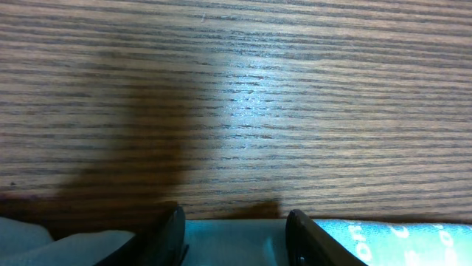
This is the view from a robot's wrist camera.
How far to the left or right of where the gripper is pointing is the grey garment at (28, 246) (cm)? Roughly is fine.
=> 7 cm left
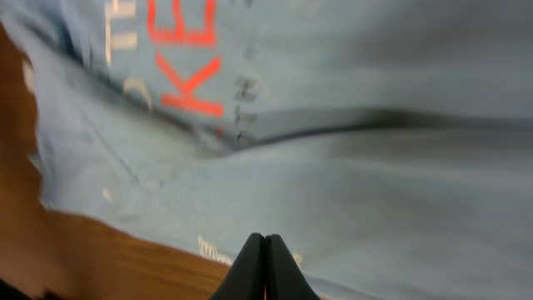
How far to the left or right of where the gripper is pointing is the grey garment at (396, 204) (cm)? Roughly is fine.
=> 8 cm right
